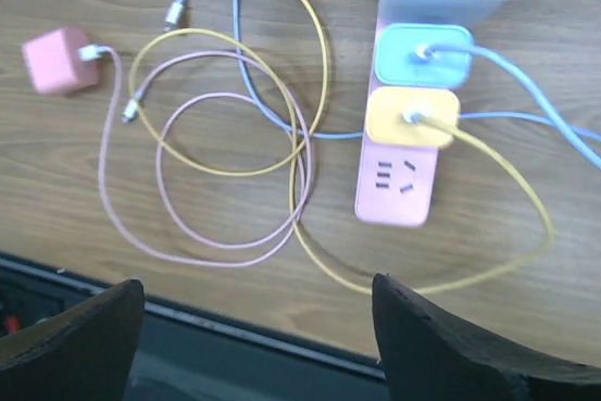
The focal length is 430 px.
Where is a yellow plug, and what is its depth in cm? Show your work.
Pixel: (391, 104)
Opposite edges: (410, 145), (414, 88)
Size in pixels = √((414 - 410)² + (145 - 88)²) = 57 px
Actual size ≈ 2.7 cm
Distance from the camera = focal length · actual size / size in pixels = 430 · 2.7 / 57 = 20.4 cm
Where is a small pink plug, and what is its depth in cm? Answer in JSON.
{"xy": [58, 72], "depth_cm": 32.1}
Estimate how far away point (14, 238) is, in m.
0.424
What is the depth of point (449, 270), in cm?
29.0
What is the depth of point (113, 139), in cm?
35.4
